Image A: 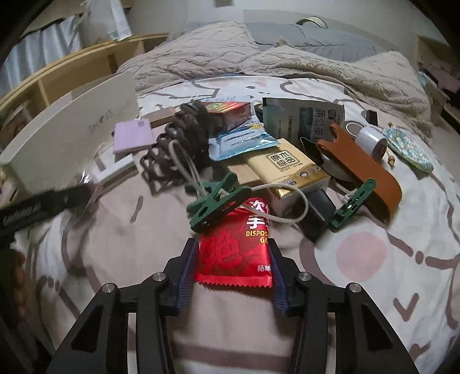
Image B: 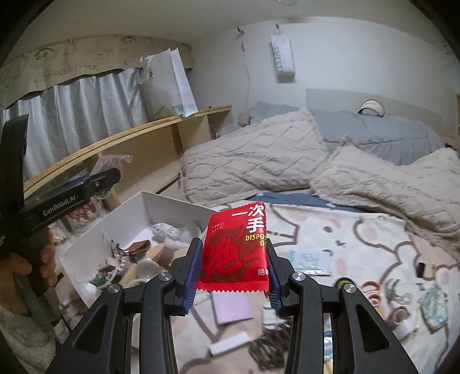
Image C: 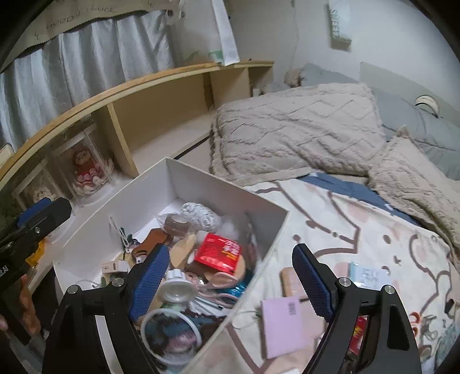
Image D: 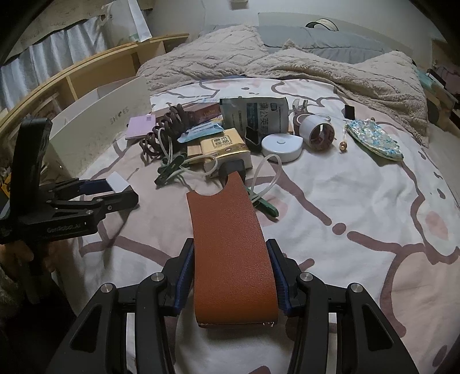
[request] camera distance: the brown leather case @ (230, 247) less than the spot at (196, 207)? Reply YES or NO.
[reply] YES
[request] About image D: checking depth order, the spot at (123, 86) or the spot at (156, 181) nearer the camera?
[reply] the spot at (156, 181)
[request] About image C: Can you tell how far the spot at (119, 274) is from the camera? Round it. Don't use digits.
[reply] twenty-two centimetres
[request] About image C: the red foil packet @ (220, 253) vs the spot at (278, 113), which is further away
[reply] the spot at (278, 113)
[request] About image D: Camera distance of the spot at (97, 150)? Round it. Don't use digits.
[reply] thirty centimetres
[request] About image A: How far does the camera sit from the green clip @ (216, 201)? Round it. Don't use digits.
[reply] thirteen centimetres
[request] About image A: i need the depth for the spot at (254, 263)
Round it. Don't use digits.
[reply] ten centimetres
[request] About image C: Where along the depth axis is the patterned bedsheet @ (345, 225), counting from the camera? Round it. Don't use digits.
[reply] thirty-four centimetres
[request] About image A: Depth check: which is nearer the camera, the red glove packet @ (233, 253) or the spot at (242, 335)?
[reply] the spot at (242, 335)
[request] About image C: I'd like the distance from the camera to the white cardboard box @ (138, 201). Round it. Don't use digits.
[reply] thirty-one centimetres
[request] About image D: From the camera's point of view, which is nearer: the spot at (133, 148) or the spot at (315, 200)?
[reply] the spot at (315, 200)
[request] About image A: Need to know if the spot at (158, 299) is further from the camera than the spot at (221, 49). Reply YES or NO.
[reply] NO
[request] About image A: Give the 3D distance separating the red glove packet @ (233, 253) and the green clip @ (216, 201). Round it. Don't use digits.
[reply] four centimetres
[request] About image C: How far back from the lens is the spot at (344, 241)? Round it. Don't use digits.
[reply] thirty-one centimetres
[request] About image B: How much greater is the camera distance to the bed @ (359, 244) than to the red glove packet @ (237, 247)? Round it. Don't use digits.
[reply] twenty-four centimetres
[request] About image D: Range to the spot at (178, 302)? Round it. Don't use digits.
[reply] seven centimetres
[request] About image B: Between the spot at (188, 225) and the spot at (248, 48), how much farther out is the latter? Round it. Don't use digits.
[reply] forty-eight centimetres
